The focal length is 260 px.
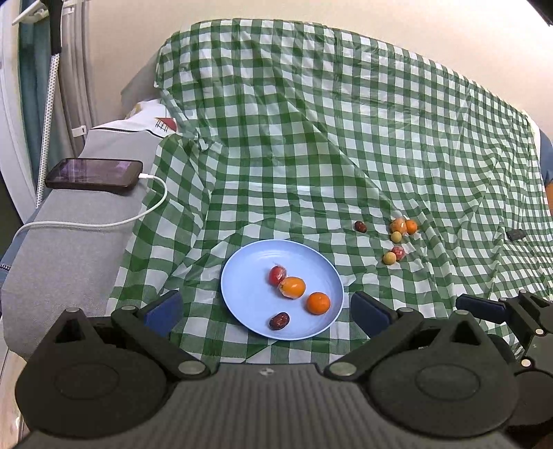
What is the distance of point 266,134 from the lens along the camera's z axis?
637 millimetres

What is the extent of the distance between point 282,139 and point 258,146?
6.6 centimetres

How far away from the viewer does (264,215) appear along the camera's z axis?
55.6 centimetres

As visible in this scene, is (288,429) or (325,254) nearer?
(288,429)

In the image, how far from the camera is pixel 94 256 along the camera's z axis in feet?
0.811

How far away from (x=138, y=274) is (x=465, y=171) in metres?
0.929

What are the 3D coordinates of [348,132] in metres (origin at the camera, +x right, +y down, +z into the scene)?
(0.221, -0.271, 0.650)

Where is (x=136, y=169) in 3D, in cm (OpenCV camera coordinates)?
(-20.1, -9.3, 34.5)

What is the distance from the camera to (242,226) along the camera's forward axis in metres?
0.518

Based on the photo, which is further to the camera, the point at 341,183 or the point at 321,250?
the point at 341,183

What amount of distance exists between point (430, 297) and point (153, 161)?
0.575 metres

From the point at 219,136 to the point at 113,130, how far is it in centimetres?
30.1

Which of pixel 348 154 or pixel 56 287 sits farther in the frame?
pixel 348 154

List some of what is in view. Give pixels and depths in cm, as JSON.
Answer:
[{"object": "lone date", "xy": [360, 226], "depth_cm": 55.1}, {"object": "phone", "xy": [93, 174], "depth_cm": 31.3}, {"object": "dark date", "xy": [279, 321], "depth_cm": 34.9}, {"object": "red wrapped fruit", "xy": [277, 274], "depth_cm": 40.7}, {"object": "light blue plate", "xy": [242, 297], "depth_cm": 38.8}]

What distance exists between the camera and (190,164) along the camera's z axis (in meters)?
0.515

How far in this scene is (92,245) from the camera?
251 mm

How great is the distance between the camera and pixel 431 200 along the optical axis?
25.30 inches

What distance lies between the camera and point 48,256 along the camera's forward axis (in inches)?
8.18
